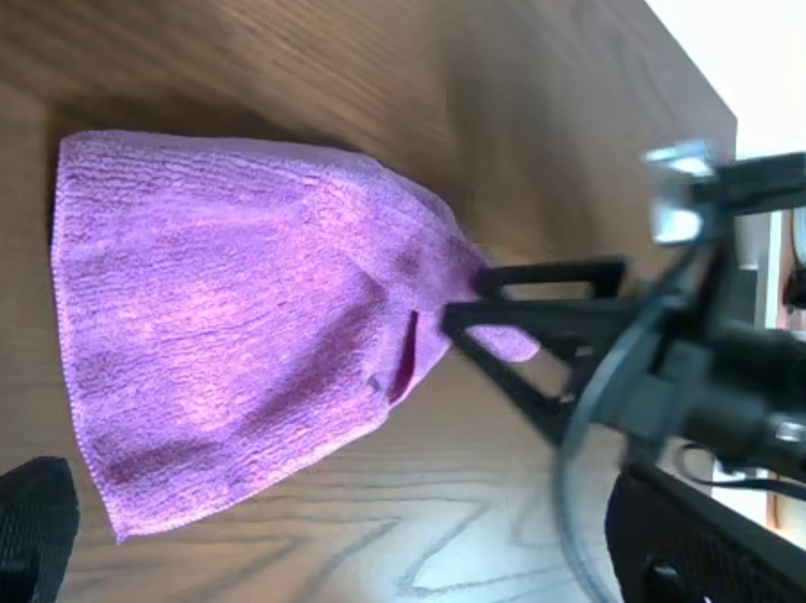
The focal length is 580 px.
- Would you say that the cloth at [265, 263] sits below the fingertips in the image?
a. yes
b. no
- b. no
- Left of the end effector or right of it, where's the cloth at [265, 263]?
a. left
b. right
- a. left
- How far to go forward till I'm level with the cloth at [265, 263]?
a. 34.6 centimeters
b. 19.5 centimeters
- b. 19.5 centimeters
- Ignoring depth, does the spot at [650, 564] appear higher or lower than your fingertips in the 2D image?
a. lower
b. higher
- a. lower
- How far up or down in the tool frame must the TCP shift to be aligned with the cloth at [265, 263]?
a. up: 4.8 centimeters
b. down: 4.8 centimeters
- b. down: 4.8 centimeters
